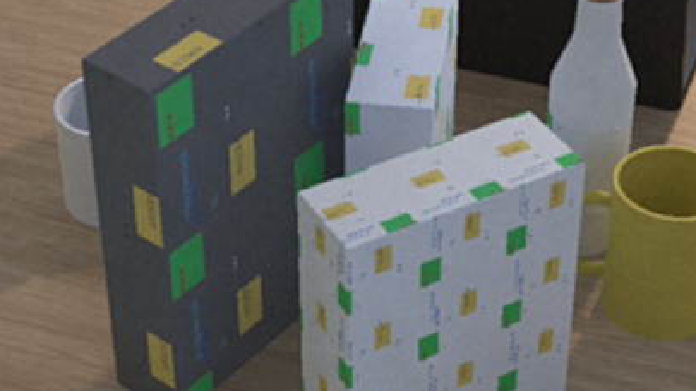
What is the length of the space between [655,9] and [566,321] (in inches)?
12.96

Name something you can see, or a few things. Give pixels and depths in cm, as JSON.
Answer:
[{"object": "box", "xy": [216, 162], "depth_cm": 117.4}, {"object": "bottle", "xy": [595, 93], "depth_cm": 130.4}, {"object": "mug", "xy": [659, 252], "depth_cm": 127.3}]

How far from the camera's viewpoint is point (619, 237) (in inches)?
50.86

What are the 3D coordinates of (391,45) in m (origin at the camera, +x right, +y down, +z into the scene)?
(0.029, -0.101, 1.247)

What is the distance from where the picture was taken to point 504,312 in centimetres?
118.2

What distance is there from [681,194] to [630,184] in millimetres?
42

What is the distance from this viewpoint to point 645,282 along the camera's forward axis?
4.244ft

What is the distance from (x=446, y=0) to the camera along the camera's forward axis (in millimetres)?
1289

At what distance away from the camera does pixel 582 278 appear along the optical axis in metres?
1.37

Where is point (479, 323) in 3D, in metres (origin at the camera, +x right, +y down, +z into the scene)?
(0.083, 0.080, 1.175)

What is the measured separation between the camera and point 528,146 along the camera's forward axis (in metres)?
1.15

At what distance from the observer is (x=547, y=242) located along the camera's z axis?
116.4 cm

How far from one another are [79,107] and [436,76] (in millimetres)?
342

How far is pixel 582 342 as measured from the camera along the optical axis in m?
1.32
